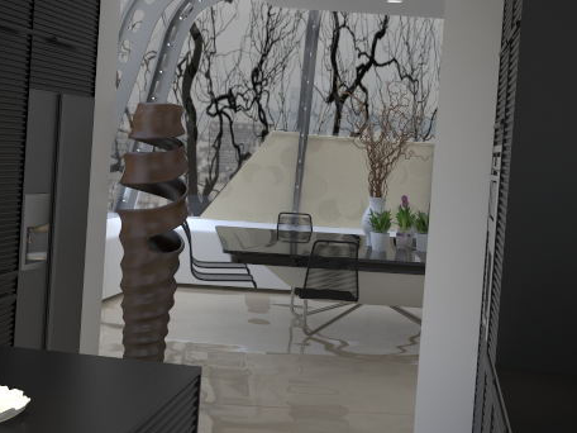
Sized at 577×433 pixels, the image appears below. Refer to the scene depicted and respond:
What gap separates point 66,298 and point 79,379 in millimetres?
3225

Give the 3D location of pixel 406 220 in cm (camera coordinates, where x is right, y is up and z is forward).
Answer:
(104, -4, 1004)

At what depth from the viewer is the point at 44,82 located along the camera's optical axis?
590cm

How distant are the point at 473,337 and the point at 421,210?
7209 millimetres

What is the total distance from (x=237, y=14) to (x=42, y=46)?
19.9 feet

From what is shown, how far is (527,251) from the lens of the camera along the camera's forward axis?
403 cm

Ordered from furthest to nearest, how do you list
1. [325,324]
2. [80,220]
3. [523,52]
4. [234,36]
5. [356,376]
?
1. [234,36]
2. [325,324]
3. [356,376]
4. [80,220]
5. [523,52]

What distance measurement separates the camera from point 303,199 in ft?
41.0

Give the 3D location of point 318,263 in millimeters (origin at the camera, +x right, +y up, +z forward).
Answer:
(220, -356, 8498)

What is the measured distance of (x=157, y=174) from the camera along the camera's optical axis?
24.7 ft

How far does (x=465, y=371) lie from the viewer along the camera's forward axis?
5.50 meters

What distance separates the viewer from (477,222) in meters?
5.45

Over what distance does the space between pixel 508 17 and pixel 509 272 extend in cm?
151

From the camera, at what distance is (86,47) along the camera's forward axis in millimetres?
6415

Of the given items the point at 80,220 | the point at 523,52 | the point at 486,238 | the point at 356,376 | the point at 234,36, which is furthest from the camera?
the point at 234,36

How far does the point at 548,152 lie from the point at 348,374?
14.2 ft

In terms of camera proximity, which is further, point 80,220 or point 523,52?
point 80,220

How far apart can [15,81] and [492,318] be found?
2615 mm

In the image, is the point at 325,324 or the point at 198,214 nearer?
the point at 325,324

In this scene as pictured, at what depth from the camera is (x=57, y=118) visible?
6107 mm

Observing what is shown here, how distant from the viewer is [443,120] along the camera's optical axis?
5446 millimetres

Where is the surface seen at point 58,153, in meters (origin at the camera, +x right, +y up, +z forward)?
(-1.28, 0.35, 6.16)

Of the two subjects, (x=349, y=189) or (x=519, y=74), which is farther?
(x=349, y=189)
